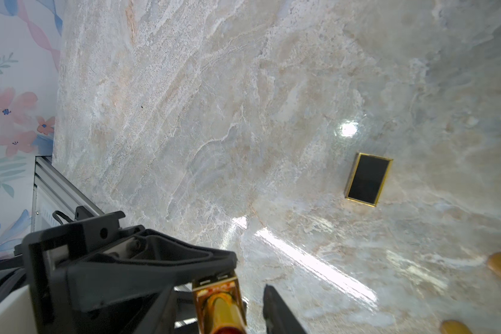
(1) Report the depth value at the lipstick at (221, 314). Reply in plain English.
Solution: Estimated at 0.080 m.
